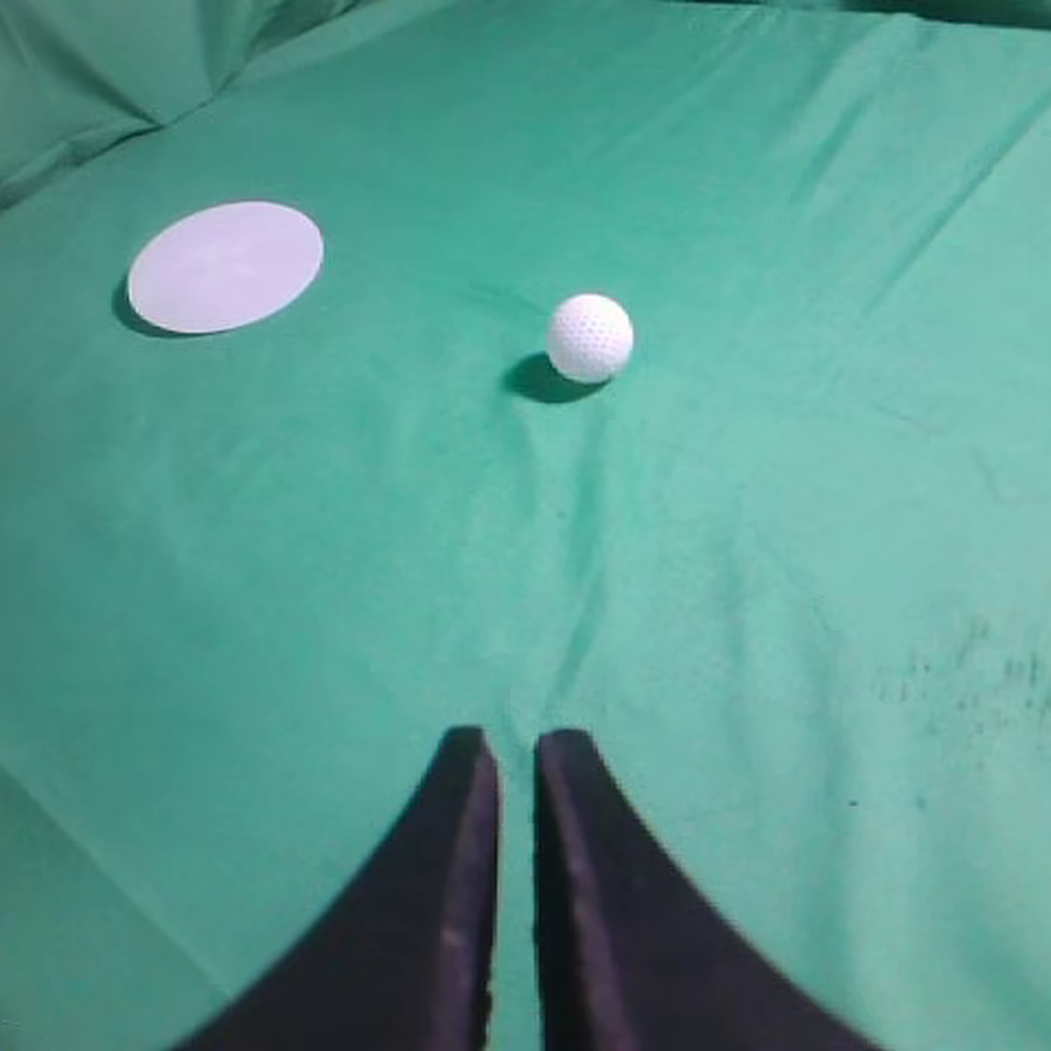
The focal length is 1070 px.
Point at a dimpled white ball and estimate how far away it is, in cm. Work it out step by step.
Position in the image: (590, 329)
Edges: (591, 294), (591, 382)
Apparent span = 382 - 294 = 88 px
True span ~ 4.0 cm
Distance = focal length * true span / apparent span = 1070 * 4.0 / 88 = 48.6 cm
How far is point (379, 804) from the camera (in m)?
0.362
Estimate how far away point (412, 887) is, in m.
0.082
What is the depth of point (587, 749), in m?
0.106
